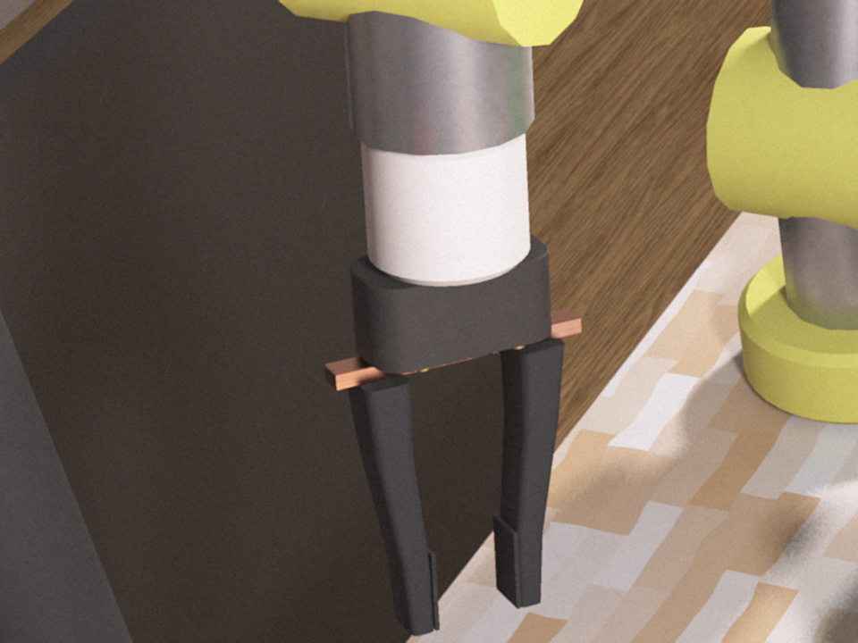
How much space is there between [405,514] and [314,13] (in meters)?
0.170

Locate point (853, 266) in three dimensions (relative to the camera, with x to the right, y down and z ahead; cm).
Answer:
(17.0, -2.2, 134.4)

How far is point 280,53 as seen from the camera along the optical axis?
159.5cm

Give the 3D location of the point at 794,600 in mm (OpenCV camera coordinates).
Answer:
(140, 106, 1278)

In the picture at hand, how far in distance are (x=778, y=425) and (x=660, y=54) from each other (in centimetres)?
216.0

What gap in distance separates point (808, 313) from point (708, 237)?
72.14 inches

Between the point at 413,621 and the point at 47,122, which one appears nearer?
the point at 413,621

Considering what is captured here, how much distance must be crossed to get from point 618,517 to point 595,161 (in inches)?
79.65

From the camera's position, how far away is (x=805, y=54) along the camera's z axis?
4.296 ft

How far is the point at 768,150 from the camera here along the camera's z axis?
1.320 meters

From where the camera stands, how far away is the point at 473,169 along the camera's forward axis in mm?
1042

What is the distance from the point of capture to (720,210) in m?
3.233

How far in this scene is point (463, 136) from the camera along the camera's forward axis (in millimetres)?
1034

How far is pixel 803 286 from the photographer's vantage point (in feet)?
4.467

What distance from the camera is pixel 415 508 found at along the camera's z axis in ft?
3.605

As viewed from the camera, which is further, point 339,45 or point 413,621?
point 339,45

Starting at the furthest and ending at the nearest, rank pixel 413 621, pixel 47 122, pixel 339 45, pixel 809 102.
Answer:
pixel 339 45 > pixel 47 122 > pixel 809 102 > pixel 413 621

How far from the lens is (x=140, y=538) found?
1552mm

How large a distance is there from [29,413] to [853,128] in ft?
1.742

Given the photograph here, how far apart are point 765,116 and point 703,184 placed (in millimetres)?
1964

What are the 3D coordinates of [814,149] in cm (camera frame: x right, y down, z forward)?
(15.1, -6.7, 130.9)

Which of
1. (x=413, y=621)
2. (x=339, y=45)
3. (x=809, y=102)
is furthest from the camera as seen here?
(x=339, y=45)
